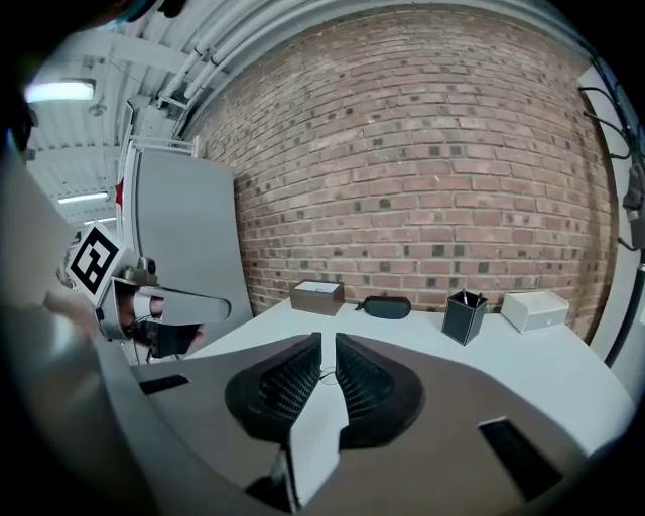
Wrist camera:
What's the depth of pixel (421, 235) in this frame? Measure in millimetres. 478mm
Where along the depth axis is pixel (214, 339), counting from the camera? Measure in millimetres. 628mm
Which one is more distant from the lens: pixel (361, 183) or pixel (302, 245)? pixel (302, 245)
